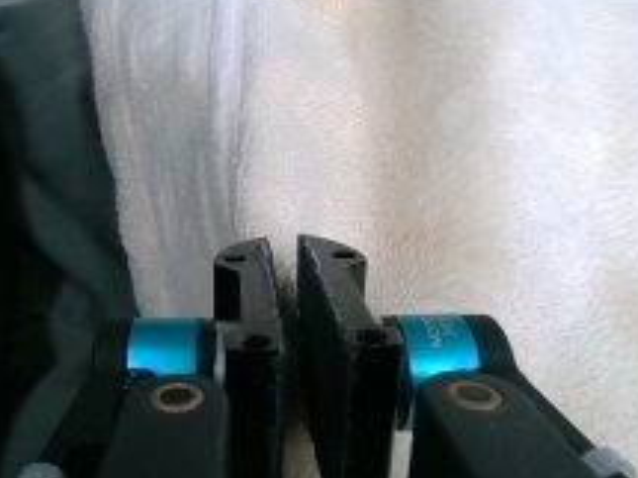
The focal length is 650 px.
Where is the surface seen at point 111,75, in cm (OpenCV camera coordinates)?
(-5.8, -4.6, 17.6)

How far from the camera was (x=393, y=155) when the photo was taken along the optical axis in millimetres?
159

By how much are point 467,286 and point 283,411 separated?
64 mm

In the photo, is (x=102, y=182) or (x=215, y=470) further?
(x=102, y=182)

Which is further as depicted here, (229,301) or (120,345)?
(229,301)

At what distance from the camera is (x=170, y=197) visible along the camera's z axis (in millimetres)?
158

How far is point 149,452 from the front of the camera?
0.058 meters

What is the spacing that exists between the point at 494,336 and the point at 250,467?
0.112ft

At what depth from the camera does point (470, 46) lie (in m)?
0.174

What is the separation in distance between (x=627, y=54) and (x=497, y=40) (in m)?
0.034

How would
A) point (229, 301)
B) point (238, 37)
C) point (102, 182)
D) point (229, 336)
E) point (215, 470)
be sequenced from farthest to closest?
point (102, 182) → point (238, 37) → point (229, 301) → point (229, 336) → point (215, 470)

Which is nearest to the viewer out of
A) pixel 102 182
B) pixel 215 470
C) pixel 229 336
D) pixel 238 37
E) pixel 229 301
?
pixel 215 470

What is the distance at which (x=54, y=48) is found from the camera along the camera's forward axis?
0.932 ft

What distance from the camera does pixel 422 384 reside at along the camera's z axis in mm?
73

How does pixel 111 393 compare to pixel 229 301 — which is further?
pixel 229 301

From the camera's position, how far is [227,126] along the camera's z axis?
15.6 cm

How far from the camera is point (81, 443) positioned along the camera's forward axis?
0.219ft

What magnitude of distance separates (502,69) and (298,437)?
0.111 metres

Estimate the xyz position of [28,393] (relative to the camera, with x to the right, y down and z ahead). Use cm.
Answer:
(-10.1, 5.4, 21.0)

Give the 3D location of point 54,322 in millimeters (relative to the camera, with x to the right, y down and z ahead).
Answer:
(-102, 32, 237)

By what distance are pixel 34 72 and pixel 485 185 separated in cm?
21.6

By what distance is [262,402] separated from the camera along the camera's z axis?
7.8cm

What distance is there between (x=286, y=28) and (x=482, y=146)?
0.191 ft
